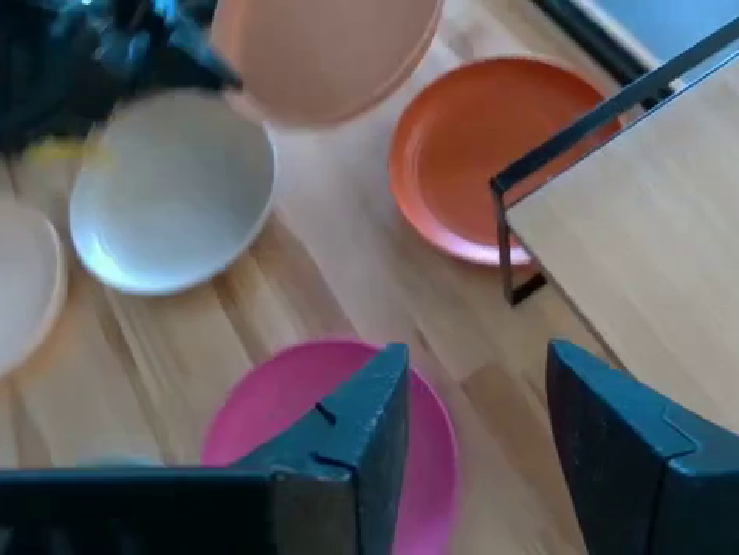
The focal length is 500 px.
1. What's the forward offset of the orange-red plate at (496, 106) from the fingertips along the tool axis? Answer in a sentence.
The orange-red plate at (496, 106) lies ahead of the gripper tips, along the gripper axis, by 39.1 centimeters.
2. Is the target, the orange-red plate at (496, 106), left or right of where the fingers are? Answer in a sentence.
In the photo, the orange-red plate at (496, 106) is found to the right of the gripper.
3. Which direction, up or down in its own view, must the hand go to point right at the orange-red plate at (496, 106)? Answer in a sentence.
In the camera picture, the vertical way to aim at the orange-red plate at (496, 106) is up.
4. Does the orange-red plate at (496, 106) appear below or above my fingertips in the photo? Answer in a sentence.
In the photo, the orange-red plate at (496, 106) is above the fingertips.
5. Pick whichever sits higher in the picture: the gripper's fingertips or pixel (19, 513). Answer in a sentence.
The gripper's fingertips are higher in the picture.
